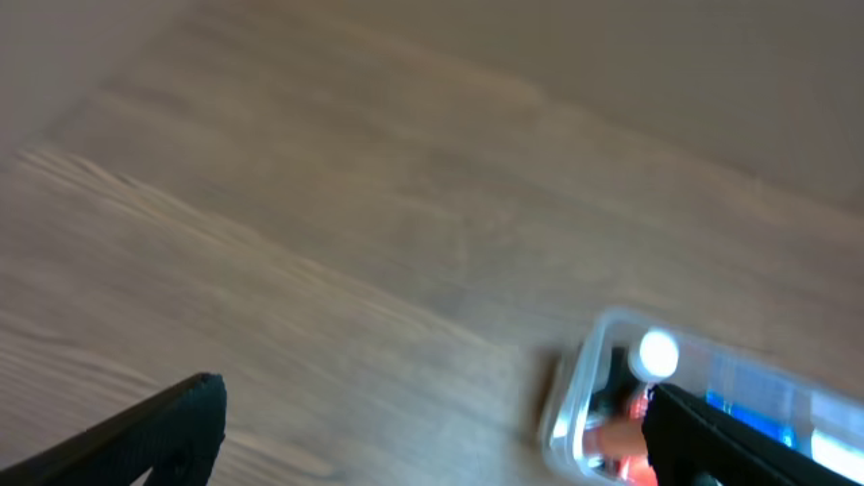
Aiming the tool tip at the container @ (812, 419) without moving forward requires 0.323 meters right and 0.225 meters down.
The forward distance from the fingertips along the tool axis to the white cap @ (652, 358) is 0.183 meters.
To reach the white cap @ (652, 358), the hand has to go right.
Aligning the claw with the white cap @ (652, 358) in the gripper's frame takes 0.162 meters right and 0.146 meters down.
